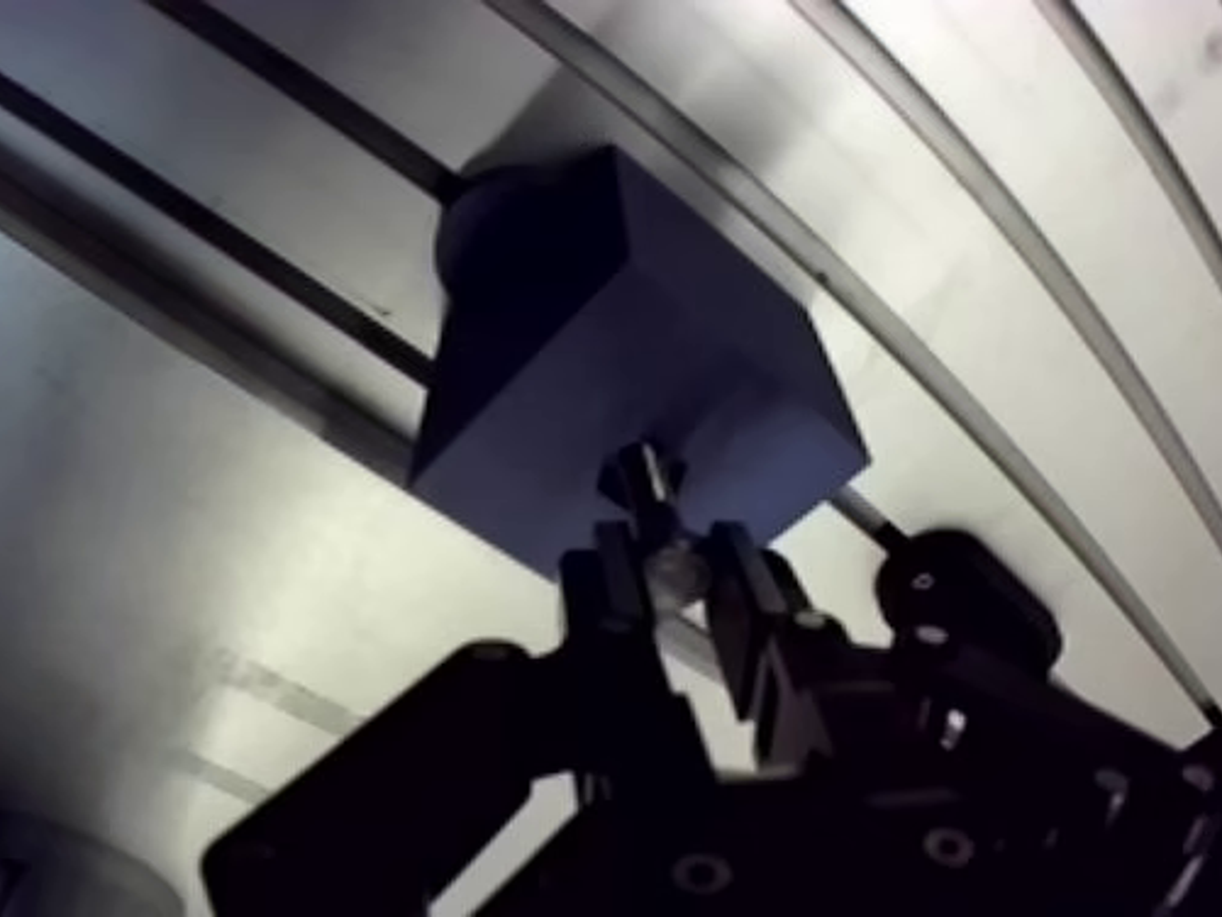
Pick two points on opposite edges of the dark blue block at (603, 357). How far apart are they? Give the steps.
Real size ≈ 9.7 cm
Edges: (432, 385), (810, 325)
Size in pixels = √((810 - 432)² + (385 - 325)²) = 383 px
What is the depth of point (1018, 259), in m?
0.236
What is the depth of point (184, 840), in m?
0.436
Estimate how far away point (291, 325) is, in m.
0.266
